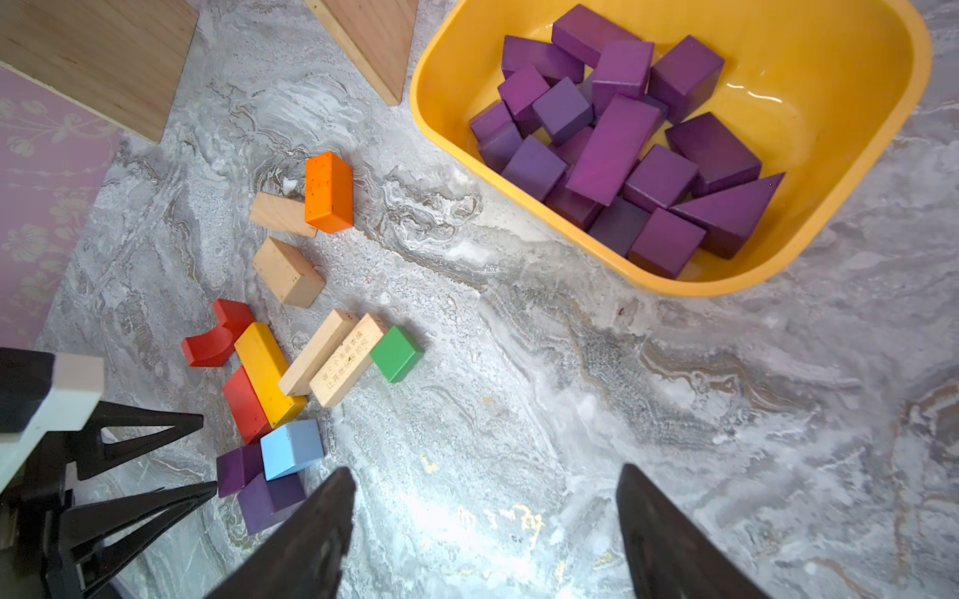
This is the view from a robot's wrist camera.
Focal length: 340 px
Input: Tell me the sideways distance I'd have to cover to line up with the yellow bar at <257, 350>.
Output: left: 201 millimeters
Input: How far the fingers are from the orange block at <327, 171>?
Output: 287 millimeters
Input: Which way must you shift to be aligned with the red block at <208, 350>: left or right?
Output: left
Input: Quick one: is the light-blue block at <291, 446> leftward of the tool tip? Write 1 for yes and 0 for no.
Output: 1
Input: By how much should the gripper move forward to bring its tips level with the red block at <208, 350>?
Output: 200 millimeters
Input: If the hand keeps moving straight where it points, how far until the fingertips are level with the light-blue block at <291, 446>?
Output: 115 millimeters
